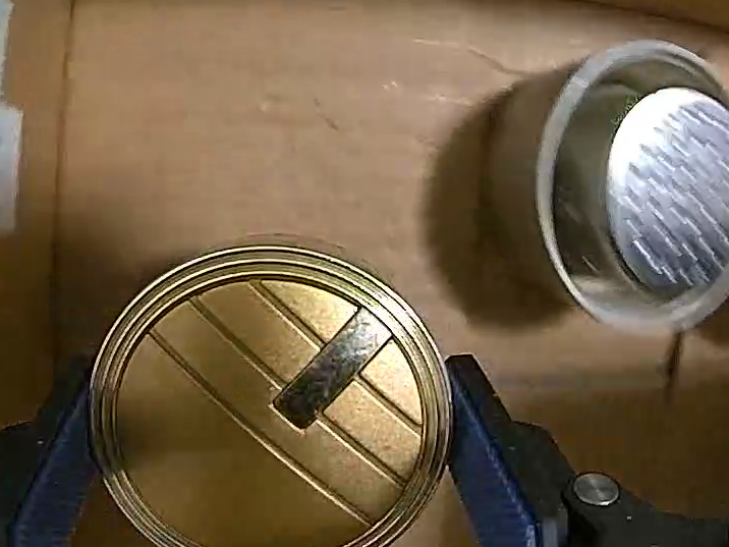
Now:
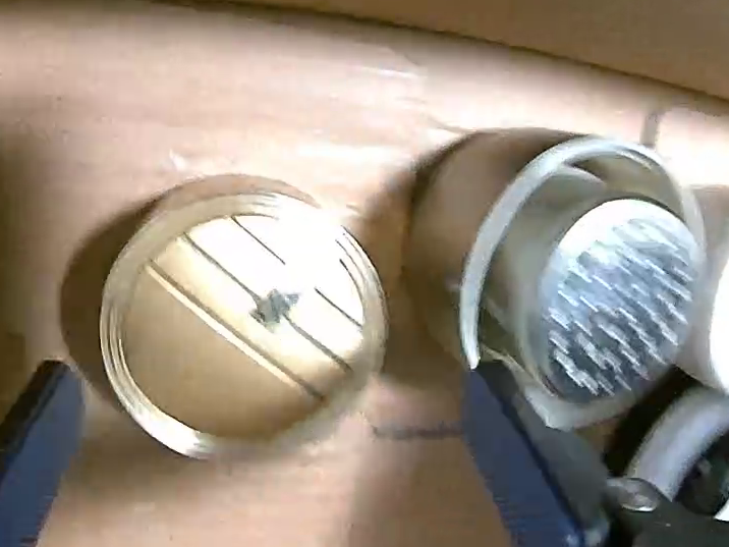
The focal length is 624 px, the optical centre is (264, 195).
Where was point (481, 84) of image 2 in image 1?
[536, 37]
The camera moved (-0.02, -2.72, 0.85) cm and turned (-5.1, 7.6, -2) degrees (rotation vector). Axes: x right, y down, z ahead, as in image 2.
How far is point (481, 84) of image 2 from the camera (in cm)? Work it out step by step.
Same point in image 1: (536, 37)
Lens distortion: too large to triangulate
Estimated depth ≈ 15.5 cm
